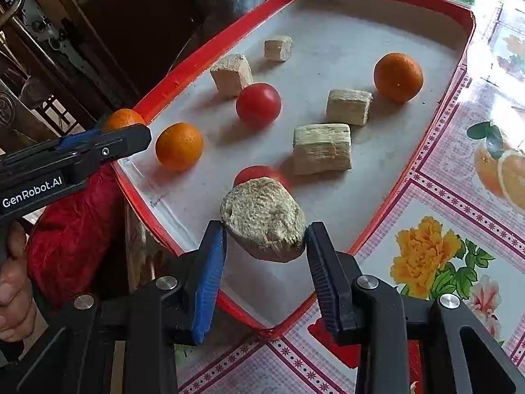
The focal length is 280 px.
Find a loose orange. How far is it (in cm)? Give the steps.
Position in the image: (179, 146)
Edge pixels: (158, 161), (200, 133)
Size in pixels = √((200 - 158)² + (161 - 133)²) = 50 px
Actual size ≈ 3.6 cm
Distance = focal length × actual size / size in pixels = 280 × 3.6 / 50 = 20.2 cm
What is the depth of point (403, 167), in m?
0.157
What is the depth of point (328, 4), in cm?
28.4
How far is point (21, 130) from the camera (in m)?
0.484
